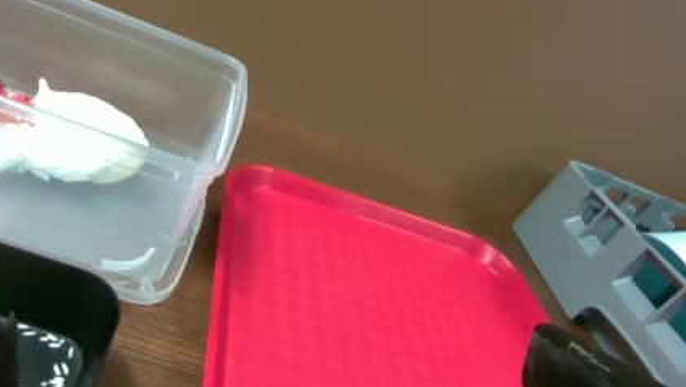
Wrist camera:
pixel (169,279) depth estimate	13 inches
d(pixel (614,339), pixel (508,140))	10 inches
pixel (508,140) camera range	26 inches
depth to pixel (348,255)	18 inches
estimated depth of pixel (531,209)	25 inches
